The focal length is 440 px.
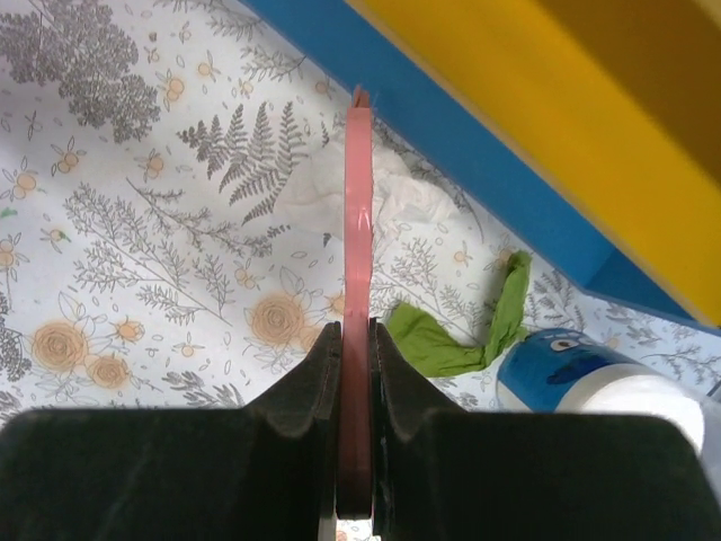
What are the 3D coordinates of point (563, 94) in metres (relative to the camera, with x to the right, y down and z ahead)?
(0.103, -0.092, 0.223)

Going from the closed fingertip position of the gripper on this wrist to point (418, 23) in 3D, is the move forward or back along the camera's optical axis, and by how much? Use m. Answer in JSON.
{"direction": "forward", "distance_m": 0.059}

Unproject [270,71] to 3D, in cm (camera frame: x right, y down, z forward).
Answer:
(-6.9, -15.6, 33.6)

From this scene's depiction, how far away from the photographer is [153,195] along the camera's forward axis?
13.36 inches

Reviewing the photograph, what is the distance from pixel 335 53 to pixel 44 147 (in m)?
0.227

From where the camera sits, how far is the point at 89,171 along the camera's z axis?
330 millimetres

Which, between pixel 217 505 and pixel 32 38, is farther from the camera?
pixel 32 38

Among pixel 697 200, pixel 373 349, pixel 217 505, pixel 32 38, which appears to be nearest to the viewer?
pixel 217 505

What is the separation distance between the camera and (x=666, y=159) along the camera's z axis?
23.6 centimetres

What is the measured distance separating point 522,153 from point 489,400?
250 mm

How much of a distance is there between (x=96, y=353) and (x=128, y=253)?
0.086 meters

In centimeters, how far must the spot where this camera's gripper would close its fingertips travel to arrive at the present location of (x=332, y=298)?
22.3

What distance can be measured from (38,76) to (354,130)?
11.55 inches

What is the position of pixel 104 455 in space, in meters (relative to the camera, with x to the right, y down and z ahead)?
(-0.019, 0.013, 0.032)

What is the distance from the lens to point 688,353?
0.425 metres

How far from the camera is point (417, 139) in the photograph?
34.9cm

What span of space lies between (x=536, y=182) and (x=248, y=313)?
26.1 cm

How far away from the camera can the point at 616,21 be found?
0.220 metres

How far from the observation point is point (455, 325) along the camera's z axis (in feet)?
1.273

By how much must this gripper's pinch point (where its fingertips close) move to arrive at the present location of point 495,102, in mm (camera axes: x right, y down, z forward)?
(68, -105, 70)

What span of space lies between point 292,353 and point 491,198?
0.687 ft

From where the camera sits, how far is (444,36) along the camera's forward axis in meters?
0.211

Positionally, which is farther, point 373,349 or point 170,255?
point 170,255

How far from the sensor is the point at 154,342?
35.6cm

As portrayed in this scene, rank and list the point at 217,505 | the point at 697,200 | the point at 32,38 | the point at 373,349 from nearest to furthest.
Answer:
the point at 217,505 → the point at 373,349 → the point at 697,200 → the point at 32,38

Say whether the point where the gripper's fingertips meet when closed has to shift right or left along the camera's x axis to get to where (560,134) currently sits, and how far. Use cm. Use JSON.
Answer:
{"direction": "right", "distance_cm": 10.4}
